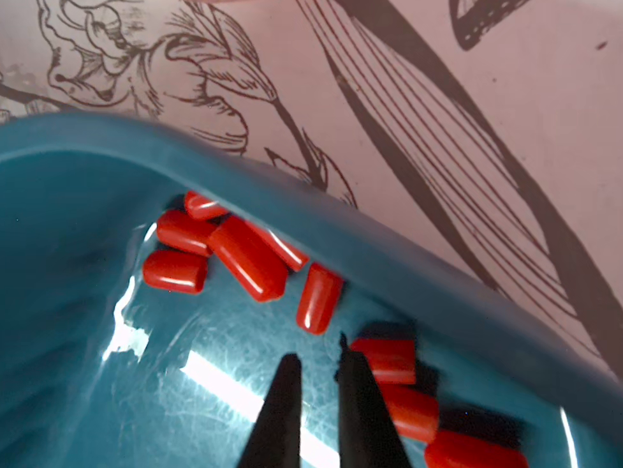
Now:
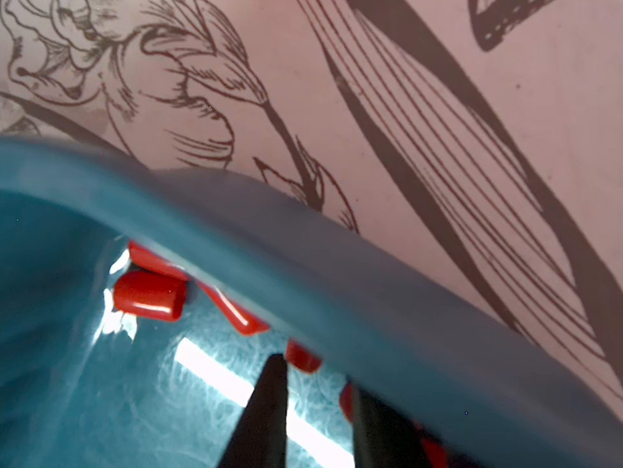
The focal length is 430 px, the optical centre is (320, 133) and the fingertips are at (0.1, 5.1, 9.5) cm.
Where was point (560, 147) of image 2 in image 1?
[532, 132]
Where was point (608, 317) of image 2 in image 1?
[579, 280]
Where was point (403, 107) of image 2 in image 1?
[396, 101]
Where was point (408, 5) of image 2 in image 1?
[398, 12]
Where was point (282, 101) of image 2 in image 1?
[289, 98]
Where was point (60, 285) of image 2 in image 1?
[96, 264]
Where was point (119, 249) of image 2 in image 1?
[147, 232]
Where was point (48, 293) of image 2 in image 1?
[86, 271]
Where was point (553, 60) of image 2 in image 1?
[524, 57]
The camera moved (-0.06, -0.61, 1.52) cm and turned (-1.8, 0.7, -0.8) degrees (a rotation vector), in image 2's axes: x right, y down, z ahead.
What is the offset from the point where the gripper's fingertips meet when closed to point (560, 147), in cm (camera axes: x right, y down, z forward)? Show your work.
Same point in image 1: (532, 132)
Lens distortion: small
Corrected for the turn = (532, 132) rotated by (1.8, -0.7, 0.8) degrees = (526, 121)
Shift in x = 526 - 560 = -34 px
Pixels from centre = 526 - 320 = 206 px
Depth = (focal length * move right - pixels from centre * move ahead) / shift = (430 * (-0.06) - 206 * 1.52) / (-34) = (-25.8 - 313.12) / (-34) = -338.92 / (-34) = 10.0 cm
Right of the camera = (x - centre x) * depth / focal length = (560 - 320) * 10.0 / 430 = 5.6 cm
Down from the camera = (y - centre y) * depth / focal length = (147 - 133) * 10.0 / 430 = 0.3 cm
From the fingertips = (right, down, depth) - fingertips = (5.6, 0.3, 10.0) - (0.1, 5.1, 9.5) = (5.5, -4.8, 0.5) cm
Between the fingers? no
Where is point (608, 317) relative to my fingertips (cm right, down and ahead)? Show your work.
Same point in image 1: (579, 280)
Lens distortion: small
Corrected for the turn = (579, 280) rotated by (1.8, -0.7, 0.8) degrees = (567, 268)
Shift in y = 268 - 317 = -49 px
Pixels from centre = 268 - 133 = 135 px
Depth = (focal length * move down - pixels from centre * move ahead) / shift = (430 * (-0.61) - 135 * 1.52) / (-49) = (-262.3 - 205.2) / (-49) = -467.5 / (-49) = 9.5 cm
Right of the camera: about 6.4 cm
Down from the camera: about 3.8 cm
From the fingertips = (right, down, depth) - fingertips = (6.4, 3.8, 9.5) - (0.1, 5.1, 9.5) = (6.3, -1.3, 0.0) cm
Between the fingers? no
